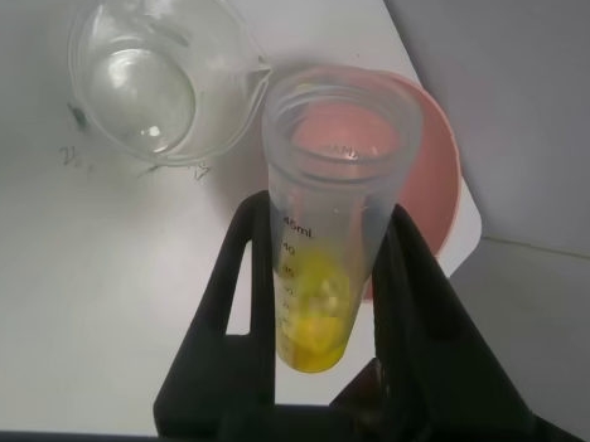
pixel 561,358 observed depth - 0.481 metres
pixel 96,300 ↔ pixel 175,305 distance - 0.052 metres
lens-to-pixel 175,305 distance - 0.288 metres
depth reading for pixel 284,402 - 0.340 metres
